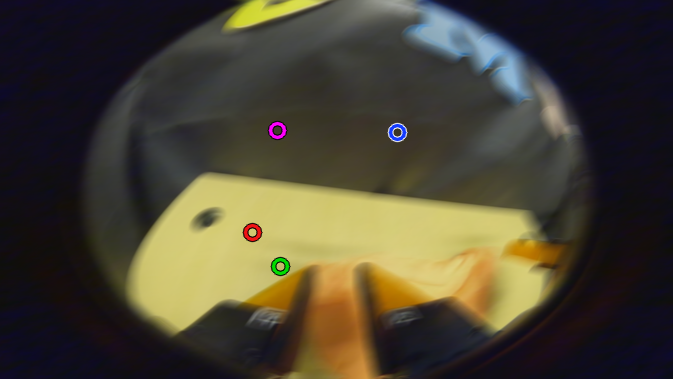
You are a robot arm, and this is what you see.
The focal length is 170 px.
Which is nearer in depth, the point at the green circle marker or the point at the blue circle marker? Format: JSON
{"value": "point at the green circle marker"}
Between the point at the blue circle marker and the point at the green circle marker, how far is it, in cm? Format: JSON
{"value_cm": 33.3}
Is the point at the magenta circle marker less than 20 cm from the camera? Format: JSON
{"value": false}
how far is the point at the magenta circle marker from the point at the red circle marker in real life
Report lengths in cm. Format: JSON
{"value_cm": 22.6}
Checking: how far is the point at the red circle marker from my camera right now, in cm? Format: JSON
{"value_cm": 27.2}
